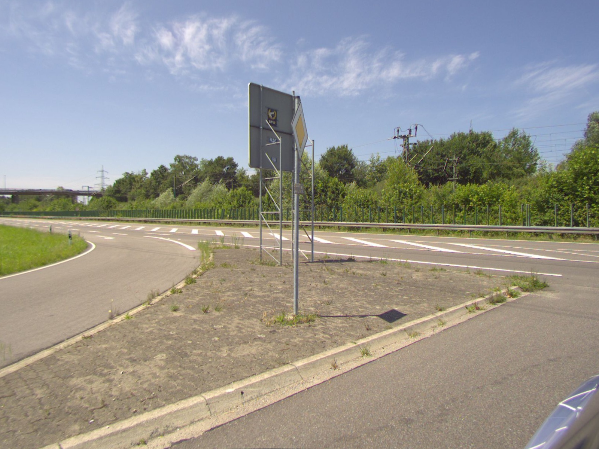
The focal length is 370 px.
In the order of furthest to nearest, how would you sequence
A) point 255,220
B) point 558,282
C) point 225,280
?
point 255,220
point 558,282
point 225,280

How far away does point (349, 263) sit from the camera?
11.5 metres

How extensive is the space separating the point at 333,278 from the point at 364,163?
226 feet

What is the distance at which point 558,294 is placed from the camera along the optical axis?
8.06 meters

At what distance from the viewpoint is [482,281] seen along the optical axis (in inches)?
349

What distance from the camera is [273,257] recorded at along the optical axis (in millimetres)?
12806

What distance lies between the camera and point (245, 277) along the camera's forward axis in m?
8.52

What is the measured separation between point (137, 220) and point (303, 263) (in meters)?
49.5

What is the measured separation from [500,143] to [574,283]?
61.3m

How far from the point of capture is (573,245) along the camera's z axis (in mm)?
17619

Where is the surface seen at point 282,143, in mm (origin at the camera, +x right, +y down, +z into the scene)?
(-516, -2269, 10704)

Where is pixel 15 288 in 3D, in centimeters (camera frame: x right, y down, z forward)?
(-626, 136, 778)

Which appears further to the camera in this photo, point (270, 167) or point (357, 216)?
point (357, 216)

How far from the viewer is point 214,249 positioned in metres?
16.1

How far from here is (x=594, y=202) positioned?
73.2 feet

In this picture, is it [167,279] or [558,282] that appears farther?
[558,282]

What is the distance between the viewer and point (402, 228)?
29.0 metres

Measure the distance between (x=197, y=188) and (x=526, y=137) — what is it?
166ft

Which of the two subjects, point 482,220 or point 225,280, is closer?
point 225,280

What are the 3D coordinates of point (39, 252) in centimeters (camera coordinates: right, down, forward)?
(-1107, 116, 1504)

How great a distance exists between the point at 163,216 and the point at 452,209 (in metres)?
36.2

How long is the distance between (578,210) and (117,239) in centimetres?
2840

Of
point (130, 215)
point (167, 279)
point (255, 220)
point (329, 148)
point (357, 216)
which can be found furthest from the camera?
point (329, 148)
